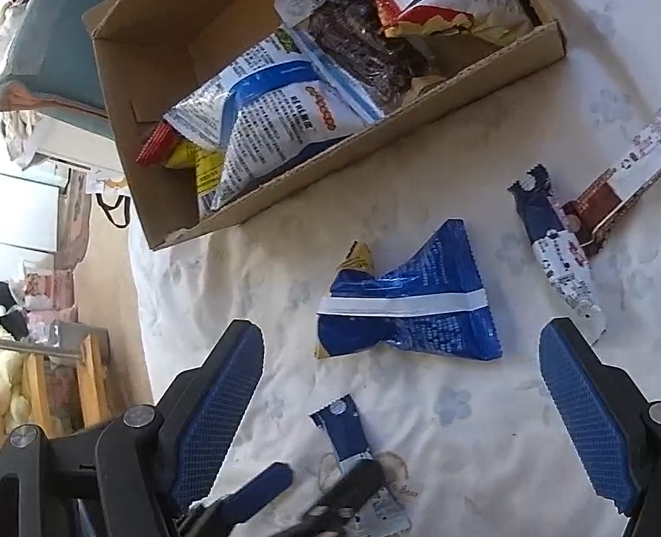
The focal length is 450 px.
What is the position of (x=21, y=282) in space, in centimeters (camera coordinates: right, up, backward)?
(-168.7, -13.7, -199.5)

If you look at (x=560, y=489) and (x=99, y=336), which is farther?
(x=99, y=336)

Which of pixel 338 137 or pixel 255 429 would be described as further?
pixel 255 429

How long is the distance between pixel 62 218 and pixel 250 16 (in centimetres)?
267.6

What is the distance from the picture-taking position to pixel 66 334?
1.553 m

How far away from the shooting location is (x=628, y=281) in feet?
0.558

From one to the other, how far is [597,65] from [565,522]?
0.239 metres

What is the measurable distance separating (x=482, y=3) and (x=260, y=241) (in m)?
0.236

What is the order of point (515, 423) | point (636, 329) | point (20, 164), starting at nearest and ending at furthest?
point (636, 329)
point (515, 423)
point (20, 164)

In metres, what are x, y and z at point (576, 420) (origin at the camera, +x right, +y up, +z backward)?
(0.053, -0.036, -0.084)

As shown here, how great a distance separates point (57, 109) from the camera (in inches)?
22.18

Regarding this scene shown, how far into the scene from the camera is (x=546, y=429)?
190 millimetres

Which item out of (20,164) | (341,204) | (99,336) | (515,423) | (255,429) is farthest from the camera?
(99,336)

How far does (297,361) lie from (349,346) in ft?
0.221

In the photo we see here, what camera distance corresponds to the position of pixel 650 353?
6.27 inches

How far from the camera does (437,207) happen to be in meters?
0.247

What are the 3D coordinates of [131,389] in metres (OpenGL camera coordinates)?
(-0.761, -0.471, -1.539)

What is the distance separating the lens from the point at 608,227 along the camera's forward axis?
174 millimetres

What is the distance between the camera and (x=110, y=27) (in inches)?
10.98

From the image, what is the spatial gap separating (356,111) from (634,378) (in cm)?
20.5

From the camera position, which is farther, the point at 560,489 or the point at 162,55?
the point at 162,55

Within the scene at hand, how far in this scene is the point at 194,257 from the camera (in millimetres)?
400

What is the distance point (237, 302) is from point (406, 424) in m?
0.174
